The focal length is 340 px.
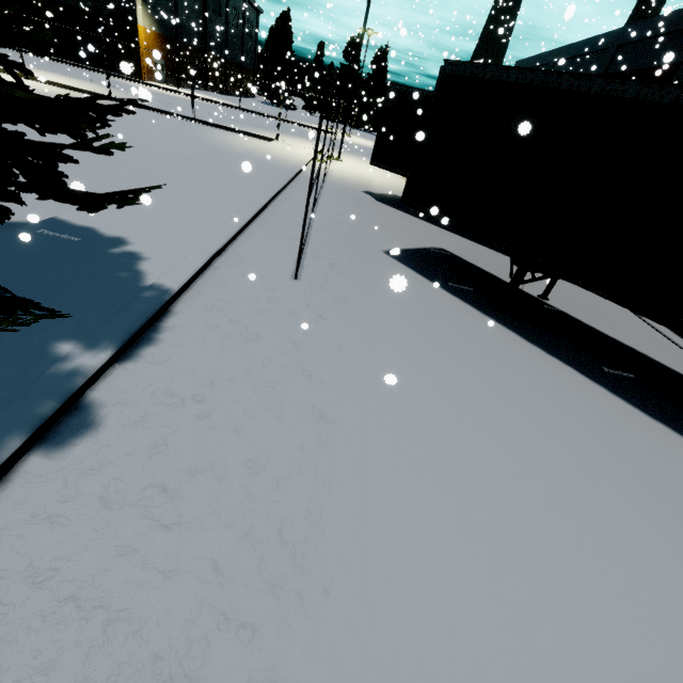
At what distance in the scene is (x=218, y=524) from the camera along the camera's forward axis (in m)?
2.65

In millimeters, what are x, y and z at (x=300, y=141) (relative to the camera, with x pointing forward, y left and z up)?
(24609, 2961, 14420)

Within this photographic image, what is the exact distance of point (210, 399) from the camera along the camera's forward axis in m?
3.65

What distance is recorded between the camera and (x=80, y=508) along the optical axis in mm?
2541

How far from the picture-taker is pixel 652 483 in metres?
4.27

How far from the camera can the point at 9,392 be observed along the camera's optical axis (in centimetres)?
301

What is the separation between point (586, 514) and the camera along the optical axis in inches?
144

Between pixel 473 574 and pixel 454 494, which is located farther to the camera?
pixel 454 494

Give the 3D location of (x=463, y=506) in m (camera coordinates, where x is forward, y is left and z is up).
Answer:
(3.41, -1.22, -1.65)

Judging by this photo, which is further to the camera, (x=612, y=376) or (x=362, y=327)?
(x=612, y=376)

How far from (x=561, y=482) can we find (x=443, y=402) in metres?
1.58

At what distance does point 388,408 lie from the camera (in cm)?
433

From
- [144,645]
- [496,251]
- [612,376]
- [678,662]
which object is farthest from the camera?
[496,251]

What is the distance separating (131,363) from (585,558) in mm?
5028

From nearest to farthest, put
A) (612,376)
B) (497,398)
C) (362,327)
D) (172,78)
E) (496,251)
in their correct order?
(497,398) → (362,327) → (612,376) → (496,251) → (172,78)

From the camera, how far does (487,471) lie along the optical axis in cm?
383

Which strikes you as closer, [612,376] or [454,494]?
[454,494]

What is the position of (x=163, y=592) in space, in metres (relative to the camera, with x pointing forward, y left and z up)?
(2.24, 1.16, -1.65)

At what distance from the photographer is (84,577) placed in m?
2.22

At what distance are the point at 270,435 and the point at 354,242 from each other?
23.3ft

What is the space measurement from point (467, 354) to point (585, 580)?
133 inches

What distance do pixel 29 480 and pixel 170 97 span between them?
41.5 metres

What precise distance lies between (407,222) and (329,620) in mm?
12441
